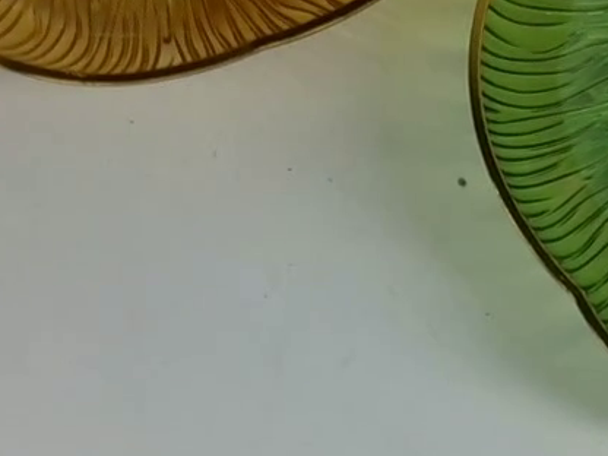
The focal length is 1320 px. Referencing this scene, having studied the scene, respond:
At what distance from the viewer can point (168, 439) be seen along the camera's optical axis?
39.5 cm

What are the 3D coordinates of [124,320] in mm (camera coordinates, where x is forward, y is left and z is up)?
(408, 52, -28)

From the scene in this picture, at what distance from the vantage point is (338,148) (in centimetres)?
40.1

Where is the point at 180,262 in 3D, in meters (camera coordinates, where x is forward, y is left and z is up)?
(0.407, 0.036, -0.011)

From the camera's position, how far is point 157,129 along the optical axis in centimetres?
41.8

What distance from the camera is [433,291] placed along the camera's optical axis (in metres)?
0.383

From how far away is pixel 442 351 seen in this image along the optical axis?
0.378m

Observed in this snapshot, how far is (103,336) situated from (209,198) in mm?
52

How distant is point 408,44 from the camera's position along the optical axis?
0.400 m

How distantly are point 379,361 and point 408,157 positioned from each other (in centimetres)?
6.1

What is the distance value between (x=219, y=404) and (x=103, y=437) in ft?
0.118

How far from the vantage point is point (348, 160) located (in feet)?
1.308

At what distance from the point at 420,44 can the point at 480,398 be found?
0.107 meters

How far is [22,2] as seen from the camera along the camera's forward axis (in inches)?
16.91

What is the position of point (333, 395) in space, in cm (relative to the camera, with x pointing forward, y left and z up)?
(38.4, -0.8, -4.8)

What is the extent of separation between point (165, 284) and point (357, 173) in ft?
0.215

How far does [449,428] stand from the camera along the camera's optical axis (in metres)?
0.372

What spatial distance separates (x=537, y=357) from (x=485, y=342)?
0.051ft
